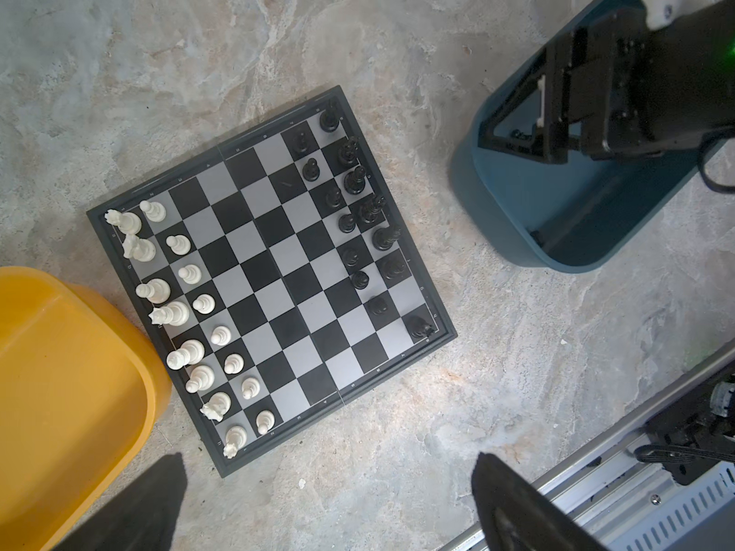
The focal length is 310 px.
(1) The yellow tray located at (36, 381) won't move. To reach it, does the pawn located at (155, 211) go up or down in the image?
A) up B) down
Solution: B) down
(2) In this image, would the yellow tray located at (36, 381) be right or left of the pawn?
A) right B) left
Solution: B) left
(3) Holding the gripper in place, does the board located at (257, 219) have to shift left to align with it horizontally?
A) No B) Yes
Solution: A) No
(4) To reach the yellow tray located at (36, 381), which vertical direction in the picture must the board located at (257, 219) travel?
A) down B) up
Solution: A) down
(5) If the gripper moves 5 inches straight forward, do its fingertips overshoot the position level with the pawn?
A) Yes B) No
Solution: B) No
